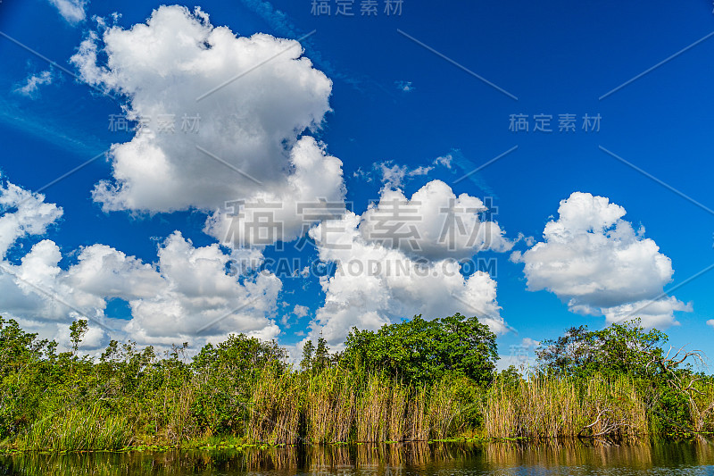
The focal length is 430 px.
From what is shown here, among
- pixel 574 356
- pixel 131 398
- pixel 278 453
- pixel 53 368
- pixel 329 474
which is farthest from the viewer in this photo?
pixel 574 356

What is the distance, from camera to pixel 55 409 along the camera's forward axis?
1939 centimetres

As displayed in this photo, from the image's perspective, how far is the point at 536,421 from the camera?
2312 centimetres

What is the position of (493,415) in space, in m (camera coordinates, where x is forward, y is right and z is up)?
(23.25, 7.29, -9.52)

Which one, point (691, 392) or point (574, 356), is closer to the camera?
point (691, 392)

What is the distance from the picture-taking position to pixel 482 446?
71.3 ft

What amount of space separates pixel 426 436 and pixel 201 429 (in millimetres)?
11553

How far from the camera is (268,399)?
70.0 feet

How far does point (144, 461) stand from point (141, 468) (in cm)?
199

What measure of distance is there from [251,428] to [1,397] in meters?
10.6

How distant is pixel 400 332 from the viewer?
3259 cm

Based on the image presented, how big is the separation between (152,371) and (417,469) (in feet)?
64.7

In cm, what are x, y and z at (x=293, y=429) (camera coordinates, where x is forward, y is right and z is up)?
(2162, -318, -952)

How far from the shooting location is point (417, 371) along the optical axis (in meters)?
30.4

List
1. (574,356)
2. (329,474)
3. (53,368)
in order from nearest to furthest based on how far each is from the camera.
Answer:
1. (329,474)
2. (53,368)
3. (574,356)

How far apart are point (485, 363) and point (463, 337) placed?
2.61 metres

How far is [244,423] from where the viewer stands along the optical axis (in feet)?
70.6

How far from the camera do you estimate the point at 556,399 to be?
23391 millimetres

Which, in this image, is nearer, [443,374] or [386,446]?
[386,446]

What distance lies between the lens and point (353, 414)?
74.2 ft

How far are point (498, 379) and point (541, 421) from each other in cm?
778

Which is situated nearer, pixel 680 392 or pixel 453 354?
pixel 680 392

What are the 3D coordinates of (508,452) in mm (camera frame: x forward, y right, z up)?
(19156, 6679, -9457)
